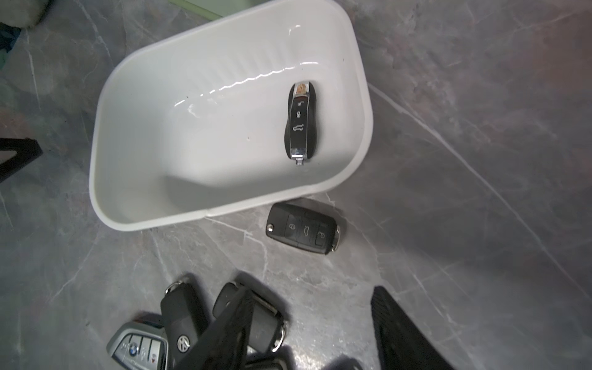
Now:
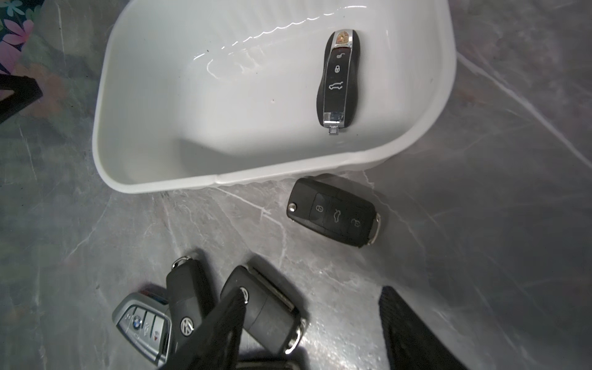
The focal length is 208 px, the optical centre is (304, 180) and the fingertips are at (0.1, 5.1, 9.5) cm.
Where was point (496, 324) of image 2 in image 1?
[429, 300]
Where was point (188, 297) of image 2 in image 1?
[183, 317]
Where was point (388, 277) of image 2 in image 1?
[350, 275]
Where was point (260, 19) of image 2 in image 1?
[233, 72]
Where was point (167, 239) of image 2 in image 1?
[158, 268]
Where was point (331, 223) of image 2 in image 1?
[302, 238]
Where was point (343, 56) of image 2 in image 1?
[302, 104]
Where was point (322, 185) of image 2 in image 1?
[294, 207]
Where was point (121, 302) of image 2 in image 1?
[116, 333]
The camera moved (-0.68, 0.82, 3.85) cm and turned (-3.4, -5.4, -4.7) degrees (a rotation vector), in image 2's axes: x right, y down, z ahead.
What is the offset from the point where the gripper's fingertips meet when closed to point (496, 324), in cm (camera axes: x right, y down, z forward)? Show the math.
Match in image 1: (429, 300)
Lens distortion: small
Without the rotation = (429, 300) rotated by (3.4, 5.4, 4.7) degrees = (442, 301)
Parallax in x = 442 - 496 = -54 px
Pixels from centre = 442 - 304 = 138 px
Depth = (focal length × move right - pixels from centre × move ahead) / parallax = (208 × (-0.68) - 138 × 3.85) / (-54) = (-141.44 - 531.3) / (-54) = -672.74 / (-54) = 12.5 cm
Right of the camera ≈ 11.6 cm
Down from the camera ≈ 8.2 cm
Offset = (right, down, depth) - fingertips = (11.6, 8.2, 12.5) - (0.1, 5.1, 9.5) = (11.5, 3.1, 3.0) cm
If I closed now, would that point be between the fingertips? no
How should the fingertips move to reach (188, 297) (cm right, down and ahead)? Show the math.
Match in image 1: (183, 317)
Lens distortion: small
Without the rotation = (183, 317) rotated by (3.4, 5.4, 4.7) degrees = (202, 285)
Parallax in x = 202 - 188 = 14 px
Pixels from centre = 202 - 304 = -102 px
Depth = (focal length × move right - pixels from centre × move ahead) / parallax = (208 × (-0.68) - (-102) × 3.85) / 14 = (-141.44 - (-392.7)) / 14 = 251.26 / 14 = 17.9 cm
Right of the camera ≈ -10.0 cm
Down from the camera ≈ 9.4 cm
Offset = (right, down, depth) - fingertips = (-10.0, 9.4, 17.9) - (0.1, 5.1, 9.5) = (-10.1, 4.3, 8.4) cm
If I closed now, would that point be between the fingertips? no
